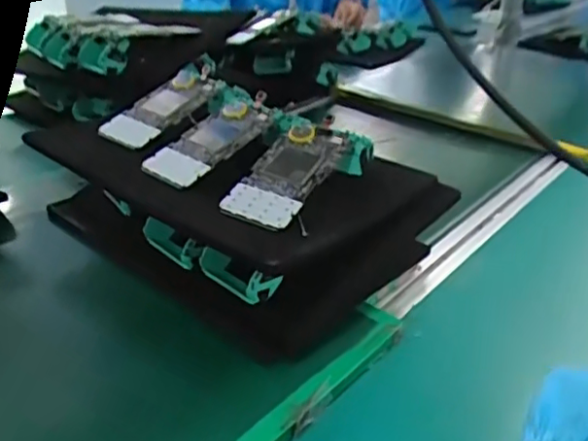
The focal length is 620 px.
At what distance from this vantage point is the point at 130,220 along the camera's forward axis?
64.2cm

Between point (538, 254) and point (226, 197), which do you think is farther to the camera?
point (538, 254)

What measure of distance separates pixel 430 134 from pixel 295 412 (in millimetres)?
700

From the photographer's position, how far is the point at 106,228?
65.1 centimetres

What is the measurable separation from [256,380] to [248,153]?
0.703 feet

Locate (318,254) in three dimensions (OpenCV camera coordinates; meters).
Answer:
(0.020, 0.028, 0.506)

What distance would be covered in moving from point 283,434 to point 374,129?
29.35 inches

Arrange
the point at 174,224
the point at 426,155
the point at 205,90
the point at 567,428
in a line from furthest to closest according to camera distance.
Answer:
the point at 426,155, the point at 205,90, the point at 174,224, the point at 567,428

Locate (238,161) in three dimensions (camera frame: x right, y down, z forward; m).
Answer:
(-0.052, -0.055, 0.581)

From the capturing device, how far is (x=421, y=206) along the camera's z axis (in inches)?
24.99

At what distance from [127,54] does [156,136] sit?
28.0 centimetres

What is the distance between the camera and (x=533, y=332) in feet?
3.067

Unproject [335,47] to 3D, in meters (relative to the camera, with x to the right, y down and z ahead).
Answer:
(0.092, -0.383, 1.375)

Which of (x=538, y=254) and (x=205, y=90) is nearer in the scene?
(x=205, y=90)

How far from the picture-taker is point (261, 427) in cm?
45.0

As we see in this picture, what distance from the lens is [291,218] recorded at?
505 mm

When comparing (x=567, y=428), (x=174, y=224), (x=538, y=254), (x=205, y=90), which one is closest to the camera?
(x=567, y=428)

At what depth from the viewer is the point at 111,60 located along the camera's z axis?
33.93 inches

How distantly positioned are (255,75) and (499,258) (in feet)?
1.950

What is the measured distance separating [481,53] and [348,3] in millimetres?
456

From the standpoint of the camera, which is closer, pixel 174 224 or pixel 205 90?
pixel 174 224

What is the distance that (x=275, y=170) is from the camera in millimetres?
546

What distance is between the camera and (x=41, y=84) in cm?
97.4
